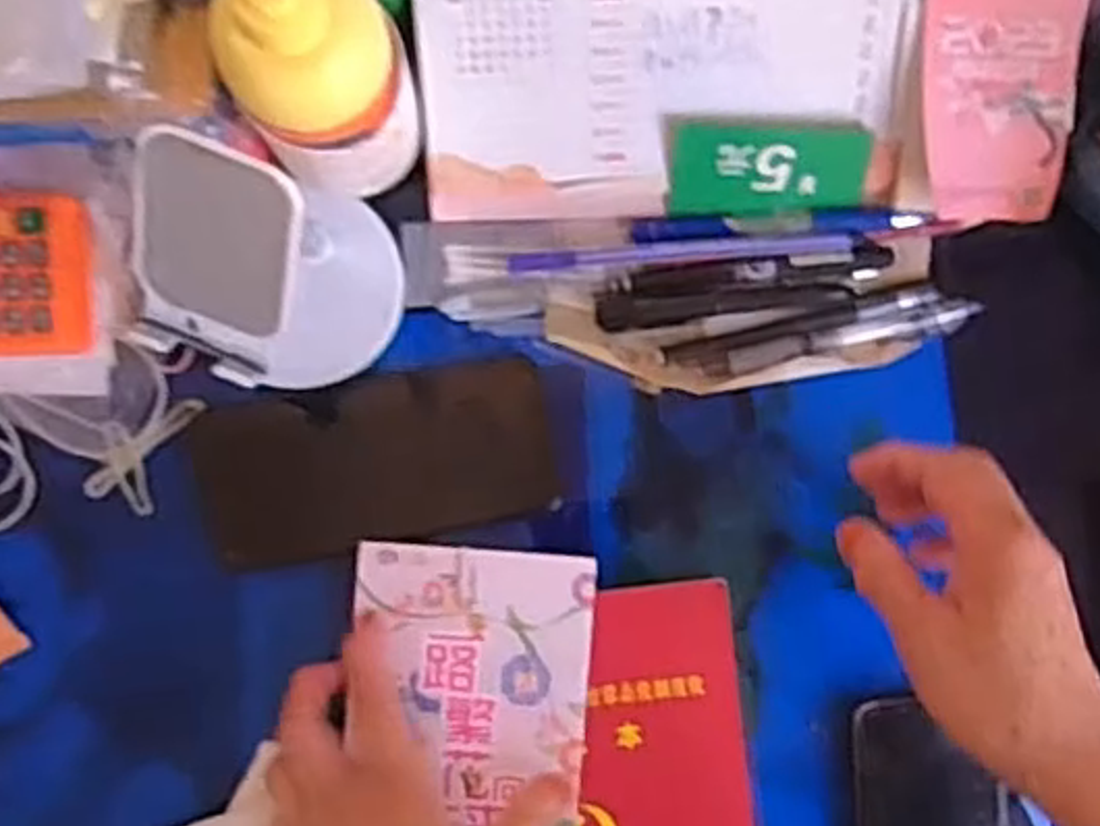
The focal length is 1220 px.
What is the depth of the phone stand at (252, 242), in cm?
49.7
